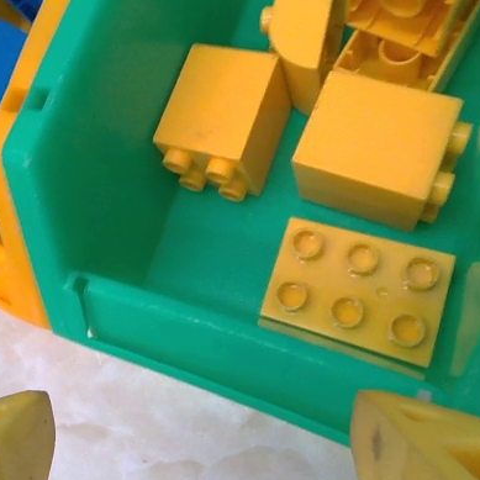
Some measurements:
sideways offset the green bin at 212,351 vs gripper right 3 mm
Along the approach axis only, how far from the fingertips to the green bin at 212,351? 34 mm
